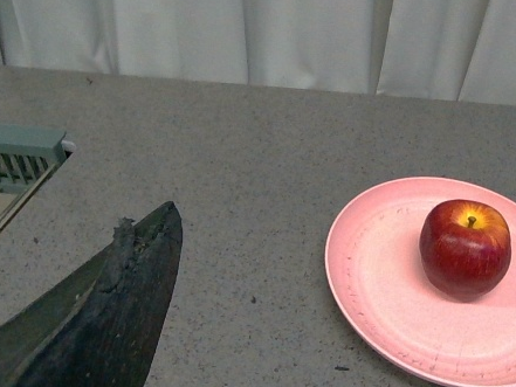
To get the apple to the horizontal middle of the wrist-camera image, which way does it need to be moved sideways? left
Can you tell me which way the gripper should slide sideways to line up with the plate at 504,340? right
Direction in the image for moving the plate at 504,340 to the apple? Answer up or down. up
